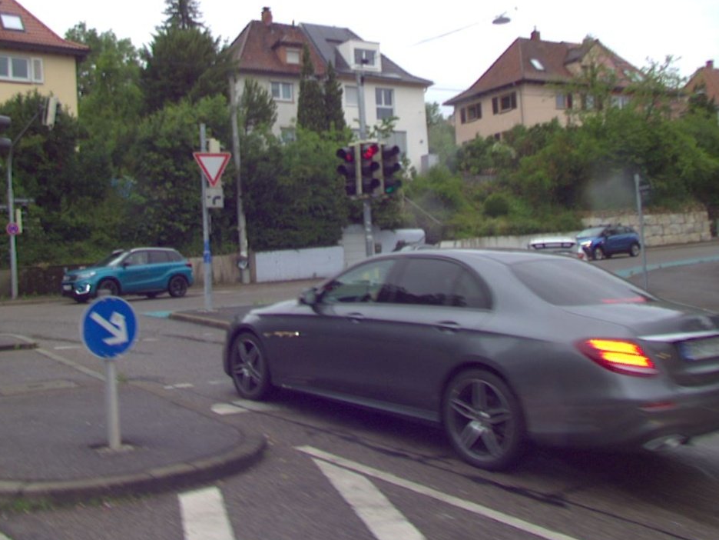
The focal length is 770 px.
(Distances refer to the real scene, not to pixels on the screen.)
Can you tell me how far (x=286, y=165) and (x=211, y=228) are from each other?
5008 mm

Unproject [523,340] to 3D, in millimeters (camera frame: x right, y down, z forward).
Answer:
(1025, 425, 5002)

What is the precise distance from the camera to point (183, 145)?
110ft

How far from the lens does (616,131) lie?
171ft

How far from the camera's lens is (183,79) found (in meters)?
39.2

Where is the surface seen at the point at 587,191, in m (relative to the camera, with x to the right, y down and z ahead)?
(14.23, -4.86, 49.74)

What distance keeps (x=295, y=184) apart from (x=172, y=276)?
44.6 feet

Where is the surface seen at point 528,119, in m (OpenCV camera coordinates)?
(12.88, -11.32, 60.25)

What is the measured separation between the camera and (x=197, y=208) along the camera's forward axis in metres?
33.5

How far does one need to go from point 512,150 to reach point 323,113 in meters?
22.7

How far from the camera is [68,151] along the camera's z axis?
30529 millimetres

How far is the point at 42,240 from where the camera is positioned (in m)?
29.6

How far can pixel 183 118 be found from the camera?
3305 centimetres

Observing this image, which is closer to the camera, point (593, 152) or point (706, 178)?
point (593, 152)

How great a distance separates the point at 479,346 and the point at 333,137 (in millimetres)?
33559

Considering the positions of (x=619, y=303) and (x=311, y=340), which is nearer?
(x=619, y=303)

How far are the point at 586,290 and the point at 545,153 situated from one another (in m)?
45.4

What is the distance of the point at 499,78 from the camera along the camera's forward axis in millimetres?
63929

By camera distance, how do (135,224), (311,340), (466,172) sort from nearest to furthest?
(311,340) → (135,224) → (466,172)

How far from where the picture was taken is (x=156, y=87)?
41.6 meters

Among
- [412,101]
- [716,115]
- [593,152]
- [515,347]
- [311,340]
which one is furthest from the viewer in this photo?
[716,115]

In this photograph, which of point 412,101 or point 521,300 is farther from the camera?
point 412,101

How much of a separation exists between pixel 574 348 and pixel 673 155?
169 ft
